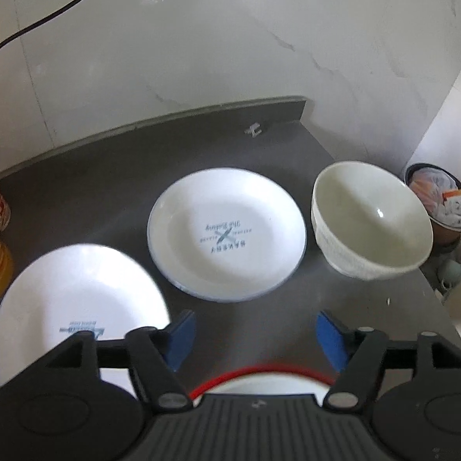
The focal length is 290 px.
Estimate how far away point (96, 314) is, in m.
0.265
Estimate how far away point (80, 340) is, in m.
0.082
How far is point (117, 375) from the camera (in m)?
0.235
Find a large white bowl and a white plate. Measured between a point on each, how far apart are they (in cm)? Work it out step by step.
Large white bowl: pixel (372, 228), depth ≈ 37.4 cm
White plate: pixel (226, 233), depth ≈ 34.0 cm
Gap in the image plane ≈ 19.2 cm
Depth gap = 37.4 - 34.0 = 3.4 cm
Straight-line distance = sqrt(gap in the image plane^2 + depth gap^2) = sqrt(19.2^2 + 3.4^2) = 19.5 cm
